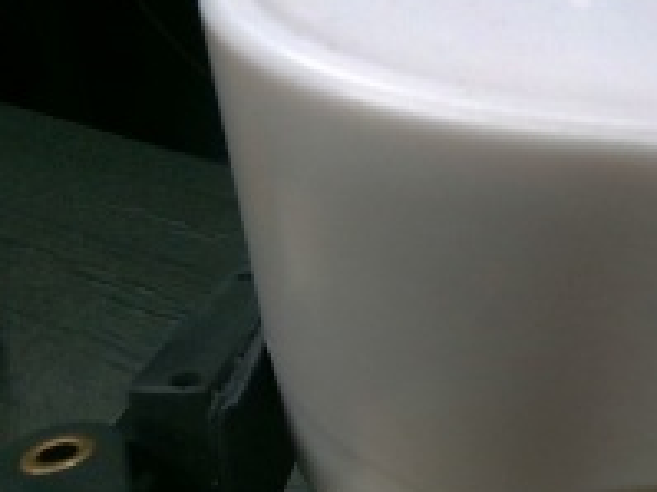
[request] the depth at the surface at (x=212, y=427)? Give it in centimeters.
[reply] 7.0 centimeters
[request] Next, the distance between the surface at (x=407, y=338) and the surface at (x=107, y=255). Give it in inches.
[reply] 13.0 inches
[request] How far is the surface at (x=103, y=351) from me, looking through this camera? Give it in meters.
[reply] 0.309 meters
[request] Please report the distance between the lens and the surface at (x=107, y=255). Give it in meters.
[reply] 0.365 meters
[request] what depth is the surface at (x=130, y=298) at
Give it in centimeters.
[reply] 33.7 centimeters
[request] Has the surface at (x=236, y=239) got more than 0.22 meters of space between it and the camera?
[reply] yes
